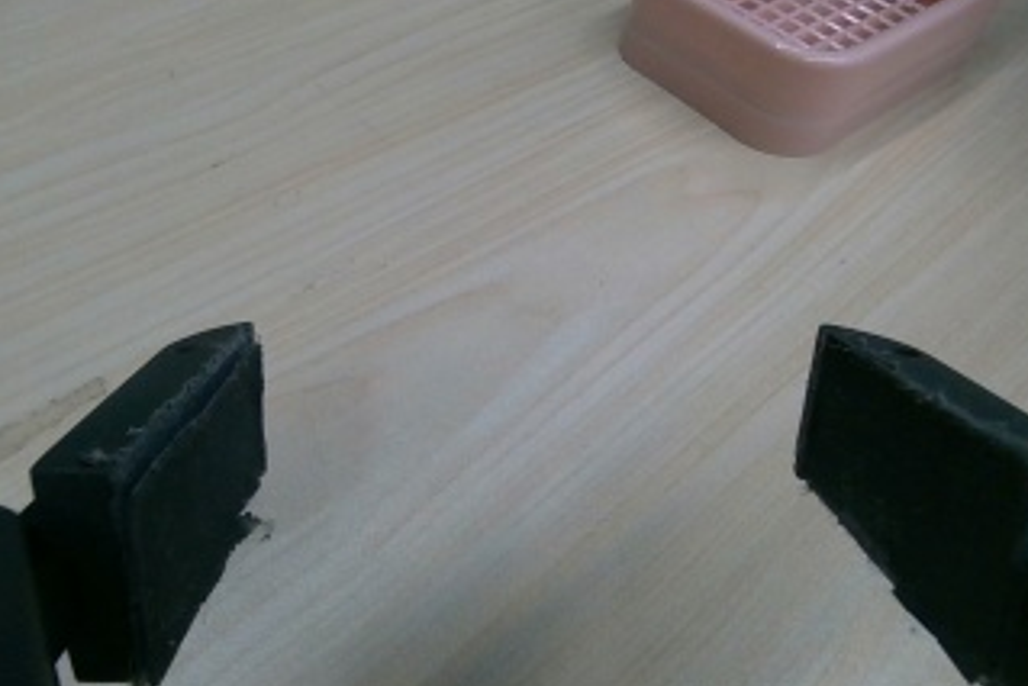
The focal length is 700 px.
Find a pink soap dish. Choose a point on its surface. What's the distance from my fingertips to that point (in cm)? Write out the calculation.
Where the fingertips would meet: at (530, 365), depth: about 11.4 cm
Pink soap dish: at (849, 24), depth: about 24.9 cm
Forward = object depth - fingertip depth = 24.9 - 11.4 = 13.5 cm
Right of the fingertips: about 12.6 cm
Down from the fingertips: about -11.4 cm
Straight-line distance = sqrt(forward^2 + right^2 + down^2) = sqrt(13.5^2 + 12.6^2 + (-11.4)^2) = 21.7 cm
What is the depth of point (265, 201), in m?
0.208
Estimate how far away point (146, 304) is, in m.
0.185
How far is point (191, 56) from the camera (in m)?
0.249
